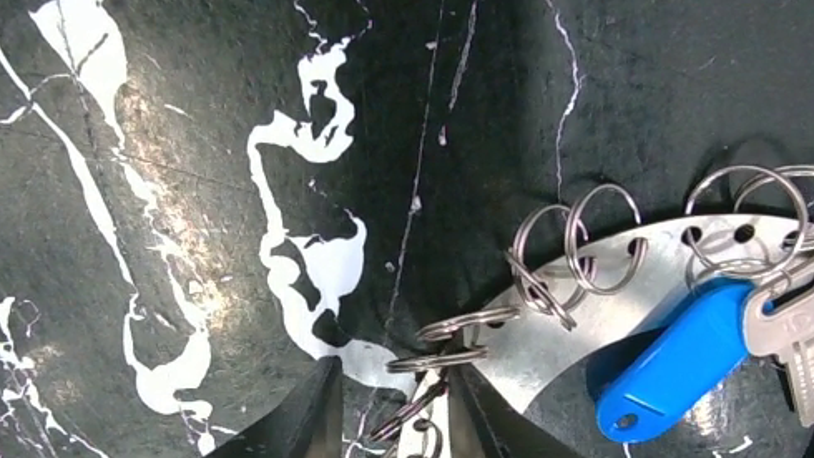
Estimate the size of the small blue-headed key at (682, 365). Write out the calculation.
Actual size: about 4.4 cm
Endpoints: (610, 438), (743, 305)
Size in pixels = sqrt((743 - 610)^2 + (438 - 305)^2) = 188 px
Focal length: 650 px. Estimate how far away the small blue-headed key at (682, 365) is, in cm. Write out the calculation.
Depth = focal length * actual size / size in pixels = 650 * 4.4 / 188 = 15.2 cm
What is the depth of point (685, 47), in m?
0.120
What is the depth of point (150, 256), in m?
0.136
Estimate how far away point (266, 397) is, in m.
0.156
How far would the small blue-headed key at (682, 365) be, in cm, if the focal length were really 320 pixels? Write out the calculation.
Depth = focal length * actual size / size in pixels = 320 * 4.4 / 188 = 7.5 cm
